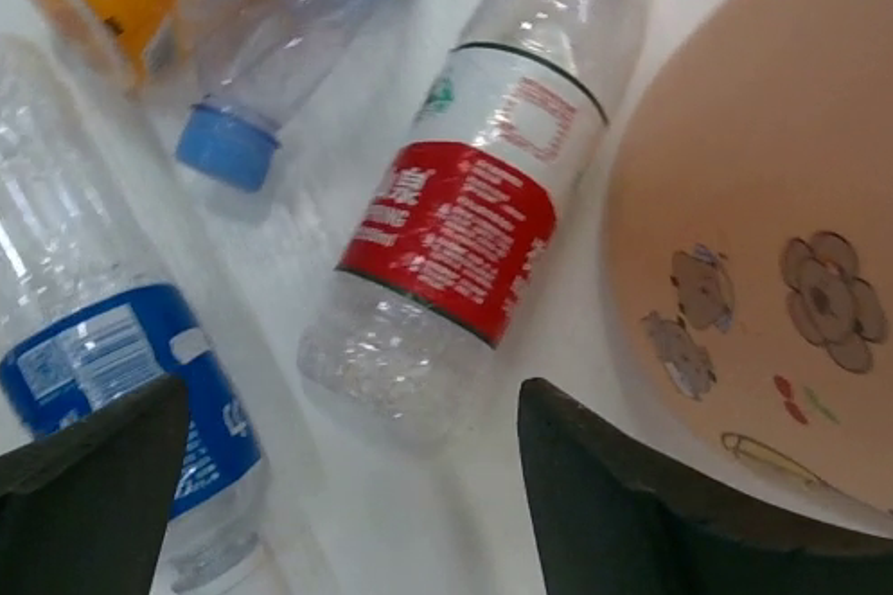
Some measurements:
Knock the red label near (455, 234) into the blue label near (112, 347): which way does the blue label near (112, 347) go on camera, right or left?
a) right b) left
b)
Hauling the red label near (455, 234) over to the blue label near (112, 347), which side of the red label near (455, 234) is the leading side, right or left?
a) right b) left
b)
